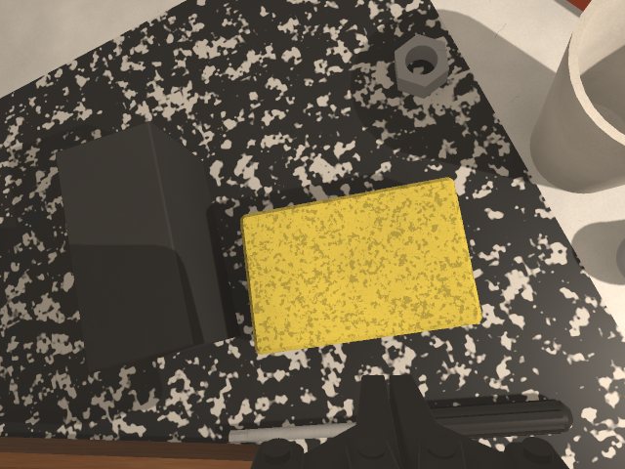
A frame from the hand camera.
the screwdriver near (451, 417) → the nut near (425, 53) length: 18.1 cm.
distance camera to the spot at (313, 174): 23.9 cm.
the screwdriver near (451, 417) distance from lens: 19.5 cm.
